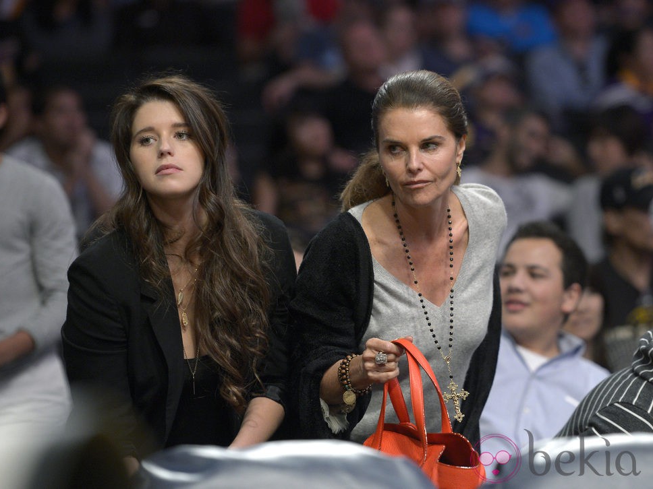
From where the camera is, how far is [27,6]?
13.1 metres

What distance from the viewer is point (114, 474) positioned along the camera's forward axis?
2.70 meters

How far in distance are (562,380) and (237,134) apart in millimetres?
7350

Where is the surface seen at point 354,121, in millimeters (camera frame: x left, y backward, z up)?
(-180, -12156, 794)

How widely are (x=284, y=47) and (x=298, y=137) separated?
1.97m

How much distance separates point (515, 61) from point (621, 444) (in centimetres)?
1199

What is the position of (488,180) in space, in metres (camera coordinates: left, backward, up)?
(-0.99, -11.60, 0.39)

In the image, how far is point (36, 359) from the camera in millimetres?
6339

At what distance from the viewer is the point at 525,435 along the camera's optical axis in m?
6.25

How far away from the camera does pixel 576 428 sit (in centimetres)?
430

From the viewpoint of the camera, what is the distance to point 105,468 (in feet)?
8.74

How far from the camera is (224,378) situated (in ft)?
15.2

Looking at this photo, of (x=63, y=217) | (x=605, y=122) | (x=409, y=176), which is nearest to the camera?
(x=409, y=176)

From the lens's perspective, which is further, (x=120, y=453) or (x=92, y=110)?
(x=92, y=110)

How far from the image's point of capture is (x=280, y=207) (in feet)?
36.6

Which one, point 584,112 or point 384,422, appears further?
point 584,112

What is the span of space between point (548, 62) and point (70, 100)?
4.73 meters

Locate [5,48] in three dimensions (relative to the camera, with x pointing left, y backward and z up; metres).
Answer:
(2.04, -11.96, 1.25)

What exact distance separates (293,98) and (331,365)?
7713 millimetres

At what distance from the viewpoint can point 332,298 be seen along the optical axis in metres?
4.51

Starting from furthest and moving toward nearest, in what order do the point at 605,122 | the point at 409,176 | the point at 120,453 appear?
the point at 605,122 → the point at 409,176 → the point at 120,453

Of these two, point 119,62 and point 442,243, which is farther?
point 119,62

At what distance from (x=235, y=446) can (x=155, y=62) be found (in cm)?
937
